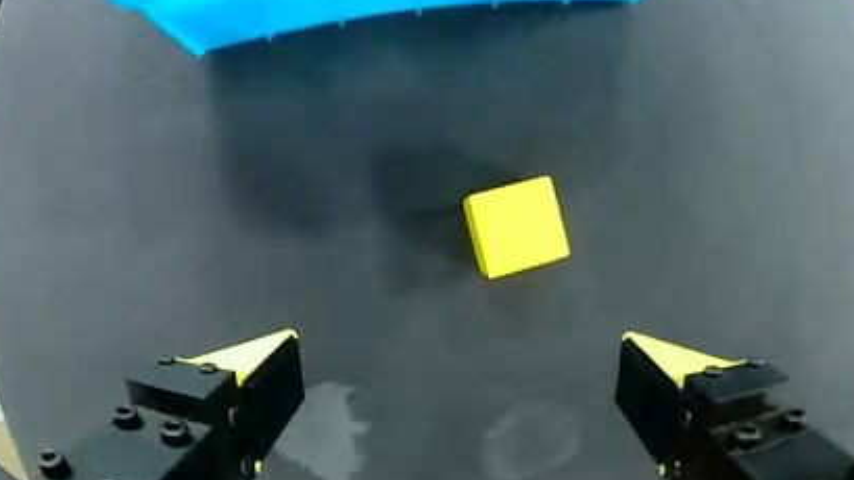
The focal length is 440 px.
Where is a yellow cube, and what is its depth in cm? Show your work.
Location: (514, 222)
Edge pixels: (473, 238), (560, 216)
Span in pixels = √((560 − 473)² + (238 − 216)²) = 90 px
True span ≈ 3.2 cm
Depth = focal length × true span ÷ span in pixels = 440 × 3.2 ÷ 90 = 15.6 cm
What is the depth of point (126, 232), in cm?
16.9
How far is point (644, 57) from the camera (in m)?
0.20
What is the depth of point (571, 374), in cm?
17.7
